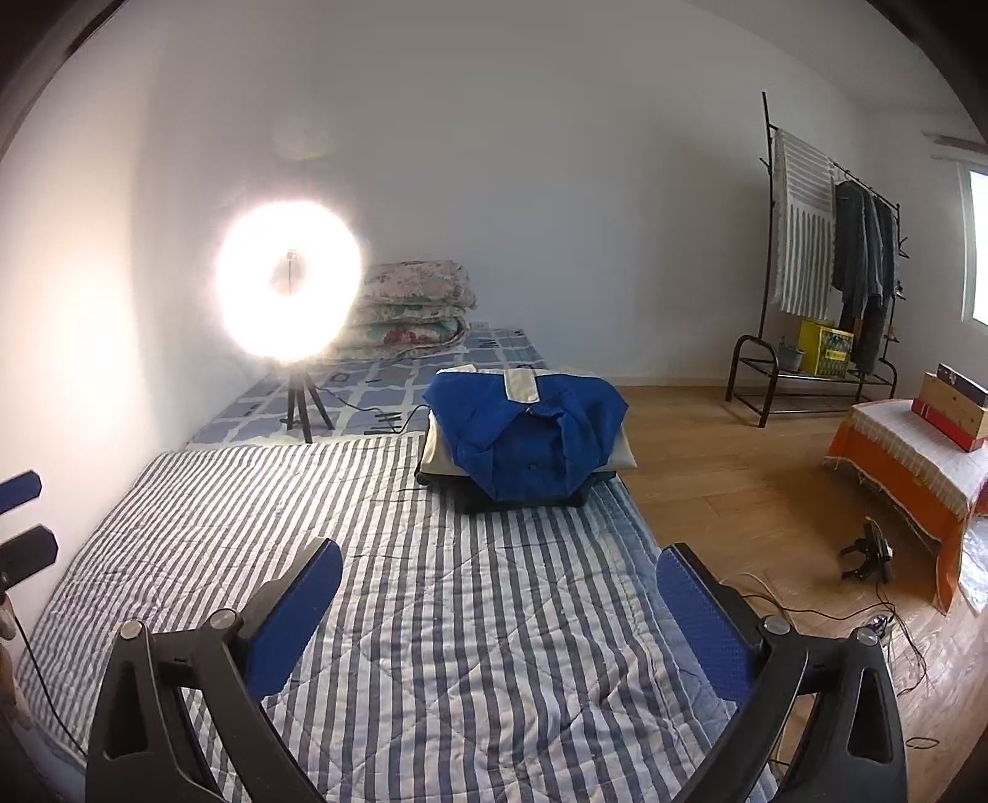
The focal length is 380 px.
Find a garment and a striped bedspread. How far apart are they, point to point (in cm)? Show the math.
Garment: at (536, 449), depth ≈ 52.7 cm
Striped bedspread: at (499, 656), depth ≈ 32.4 cm
Offset in the image plane ≈ 20.0 cm
Depth offset = 52.7 − 32.4 = 20.3 cm
Total distance = √(offset in the image plane² + depth offset²) = √(20.0² + 20.3²) = 28.5 cm
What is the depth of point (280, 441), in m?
0.725
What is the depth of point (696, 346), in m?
1.903
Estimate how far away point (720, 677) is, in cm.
6.8
